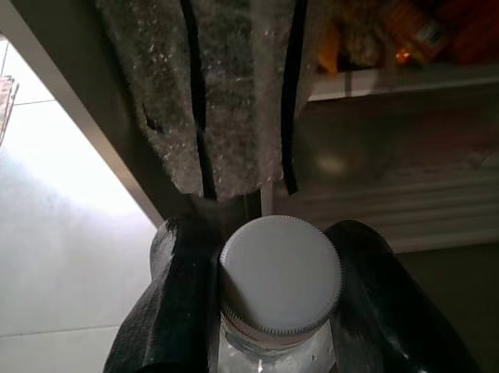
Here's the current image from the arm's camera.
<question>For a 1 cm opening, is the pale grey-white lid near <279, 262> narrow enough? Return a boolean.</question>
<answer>False</answer>
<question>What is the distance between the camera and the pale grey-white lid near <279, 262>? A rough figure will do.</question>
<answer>8 cm.</answer>
